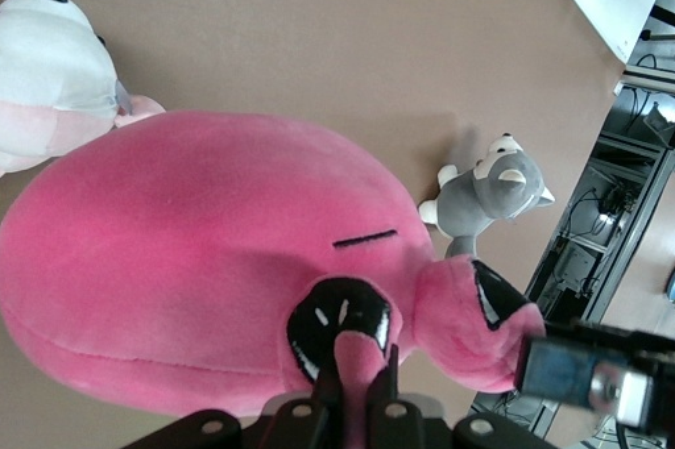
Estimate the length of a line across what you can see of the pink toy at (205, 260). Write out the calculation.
Actual span ≈ 18.2 cm
Edge pixels: (22, 196), (514, 369)
Apparent span = √((514 − 22)² + (369 − 196)²) = 522 px
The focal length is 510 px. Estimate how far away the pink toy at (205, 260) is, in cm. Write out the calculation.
Distance from the camera = focal length × actual span / apparent span = 510 × 18.2 / 522 = 17.8 cm
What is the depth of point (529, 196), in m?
0.771
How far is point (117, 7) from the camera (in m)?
0.468
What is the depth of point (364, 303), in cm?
15.5
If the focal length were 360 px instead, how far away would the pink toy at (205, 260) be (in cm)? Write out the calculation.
Distance from the camera = focal length × actual span / apparent span = 360 × 18.2 / 522 = 12.6 cm
